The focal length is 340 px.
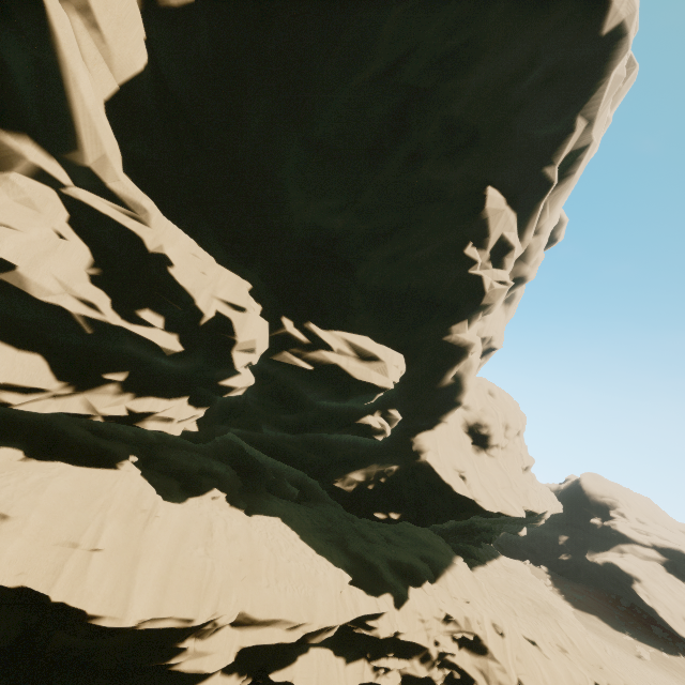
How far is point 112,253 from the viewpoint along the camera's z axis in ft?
32.7

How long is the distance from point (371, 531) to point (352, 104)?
24909 mm

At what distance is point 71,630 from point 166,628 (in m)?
2.40

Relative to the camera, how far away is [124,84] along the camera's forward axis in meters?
9.23

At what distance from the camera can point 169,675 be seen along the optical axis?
35.3 ft

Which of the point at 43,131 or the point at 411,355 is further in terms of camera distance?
the point at 411,355

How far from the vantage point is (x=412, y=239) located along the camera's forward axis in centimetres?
1811

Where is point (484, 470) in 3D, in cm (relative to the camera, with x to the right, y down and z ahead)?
(959, 865, 2317)

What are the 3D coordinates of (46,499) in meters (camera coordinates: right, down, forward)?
(-7.94, 4.21, 9.19)

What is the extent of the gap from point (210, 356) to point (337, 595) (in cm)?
1201

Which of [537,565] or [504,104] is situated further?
[537,565]

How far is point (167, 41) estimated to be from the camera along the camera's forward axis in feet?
34.2

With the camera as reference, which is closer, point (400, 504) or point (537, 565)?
point (400, 504)

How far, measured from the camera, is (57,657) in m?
9.35

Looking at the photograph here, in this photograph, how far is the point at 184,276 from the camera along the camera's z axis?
32.7 ft

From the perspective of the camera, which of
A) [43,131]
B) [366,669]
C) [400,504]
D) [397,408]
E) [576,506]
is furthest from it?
[576,506]

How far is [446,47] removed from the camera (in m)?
14.6

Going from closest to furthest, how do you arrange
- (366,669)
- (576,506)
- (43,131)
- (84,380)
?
1. (43,131)
2. (84,380)
3. (366,669)
4. (576,506)

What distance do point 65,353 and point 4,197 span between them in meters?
4.07

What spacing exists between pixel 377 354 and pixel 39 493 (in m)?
12.6

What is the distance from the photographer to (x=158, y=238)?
32.4 feet

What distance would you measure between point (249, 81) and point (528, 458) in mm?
29461

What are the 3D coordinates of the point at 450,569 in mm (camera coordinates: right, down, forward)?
(6821, 14423, 21719)
